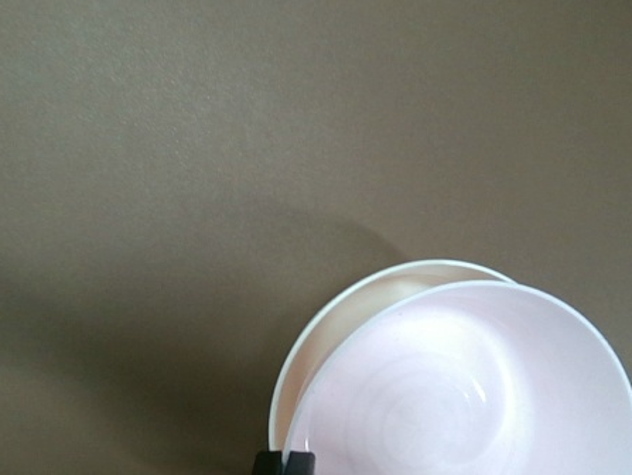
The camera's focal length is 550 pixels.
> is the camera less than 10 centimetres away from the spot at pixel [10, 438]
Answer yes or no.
No.
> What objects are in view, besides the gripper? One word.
Bowls
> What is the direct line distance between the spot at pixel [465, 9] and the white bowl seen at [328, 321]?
Looks like 14.2 centimetres.
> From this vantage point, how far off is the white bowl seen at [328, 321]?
I'd say 21.2 centimetres.
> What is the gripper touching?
The gripper appears to be gripping the rim of the pale pink bowl.
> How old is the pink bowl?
Can't tell from the photo.
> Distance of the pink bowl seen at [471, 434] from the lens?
The depth is 21.1 centimetres.
